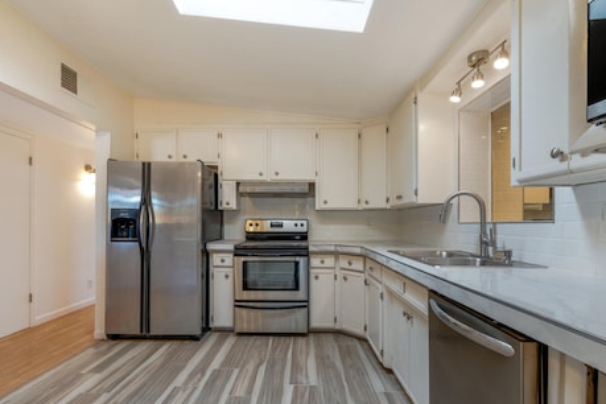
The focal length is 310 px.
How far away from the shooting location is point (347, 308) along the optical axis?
9.93 feet

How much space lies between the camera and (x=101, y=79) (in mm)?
2940

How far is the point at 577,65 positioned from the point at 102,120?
3358 millimetres

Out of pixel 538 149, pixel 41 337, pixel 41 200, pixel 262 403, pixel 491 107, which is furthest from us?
pixel 41 200

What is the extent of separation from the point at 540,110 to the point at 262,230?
107 inches

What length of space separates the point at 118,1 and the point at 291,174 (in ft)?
6.64

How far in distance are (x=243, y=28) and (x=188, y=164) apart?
4.43 feet

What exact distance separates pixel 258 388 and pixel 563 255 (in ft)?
6.18

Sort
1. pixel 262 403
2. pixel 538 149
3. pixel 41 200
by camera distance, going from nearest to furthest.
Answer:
pixel 538 149 < pixel 262 403 < pixel 41 200

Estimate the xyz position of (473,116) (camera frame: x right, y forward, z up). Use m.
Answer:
(1.28, 2.46, 0.63)

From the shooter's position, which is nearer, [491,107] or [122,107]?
[491,107]

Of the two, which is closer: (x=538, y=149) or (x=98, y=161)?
(x=538, y=149)

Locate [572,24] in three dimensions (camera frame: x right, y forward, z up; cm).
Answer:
(77, 97, 50)

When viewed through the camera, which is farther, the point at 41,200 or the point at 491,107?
the point at 41,200

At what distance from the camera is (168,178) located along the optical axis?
2.94 m

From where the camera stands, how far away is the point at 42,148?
3.55 m

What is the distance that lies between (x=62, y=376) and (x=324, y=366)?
1946mm

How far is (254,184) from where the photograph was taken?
354 centimetres

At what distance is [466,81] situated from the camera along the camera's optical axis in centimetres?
227

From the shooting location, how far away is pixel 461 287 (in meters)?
1.08

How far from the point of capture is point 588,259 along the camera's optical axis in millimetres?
1321

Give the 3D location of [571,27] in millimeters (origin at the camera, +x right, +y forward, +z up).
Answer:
(773, 977, 498)

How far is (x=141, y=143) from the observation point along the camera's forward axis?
3.44 meters
